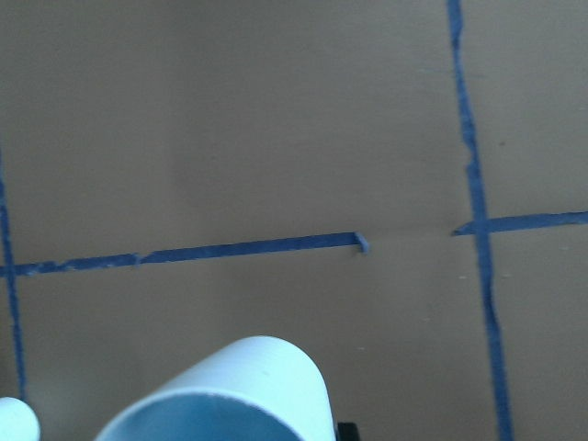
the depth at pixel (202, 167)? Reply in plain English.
34.3 centimetres or so.
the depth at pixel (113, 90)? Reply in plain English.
35.6 centimetres or so.
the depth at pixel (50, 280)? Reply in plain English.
37.0 centimetres or so.
